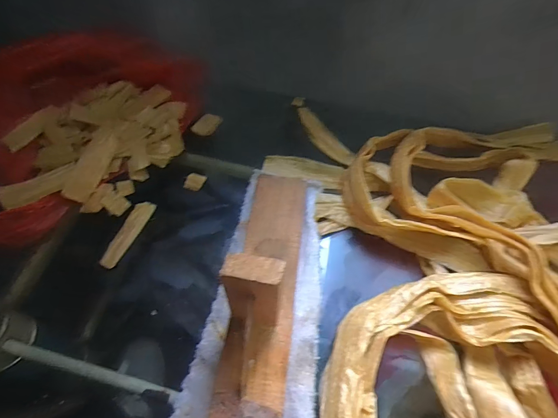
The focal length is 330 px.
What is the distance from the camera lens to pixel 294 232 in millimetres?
364

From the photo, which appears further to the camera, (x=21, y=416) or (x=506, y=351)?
(x=21, y=416)

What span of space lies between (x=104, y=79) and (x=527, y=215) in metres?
0.560

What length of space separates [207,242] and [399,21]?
0.346m

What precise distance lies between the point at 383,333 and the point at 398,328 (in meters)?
0.016

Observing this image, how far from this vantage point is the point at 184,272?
0.350 m

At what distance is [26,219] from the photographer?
0.348m

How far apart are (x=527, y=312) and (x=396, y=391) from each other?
7.77 inches

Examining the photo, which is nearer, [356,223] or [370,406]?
[370,406]

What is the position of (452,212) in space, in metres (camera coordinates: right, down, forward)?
(0.176, 0.004, 0.347)

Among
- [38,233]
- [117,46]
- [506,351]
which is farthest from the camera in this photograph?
[117,46]

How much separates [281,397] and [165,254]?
0.183 m

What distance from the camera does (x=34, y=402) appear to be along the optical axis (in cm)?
45.8

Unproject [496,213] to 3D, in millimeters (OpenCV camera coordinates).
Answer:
(251, 6, 399)

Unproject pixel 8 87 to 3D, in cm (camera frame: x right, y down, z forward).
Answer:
(-34.6, -15.5, 40.3)

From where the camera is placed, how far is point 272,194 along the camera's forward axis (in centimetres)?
38.1

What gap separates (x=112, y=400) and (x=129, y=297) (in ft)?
0.607

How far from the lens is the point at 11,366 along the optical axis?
408 millimetres

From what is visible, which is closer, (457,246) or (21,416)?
(457,246)

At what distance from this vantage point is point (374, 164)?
41.8 cm

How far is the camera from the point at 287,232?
14.23 inches

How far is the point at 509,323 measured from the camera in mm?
304

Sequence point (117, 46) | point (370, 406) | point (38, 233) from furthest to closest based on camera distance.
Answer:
point (117, 46), point (38, 233), point (370, 406)
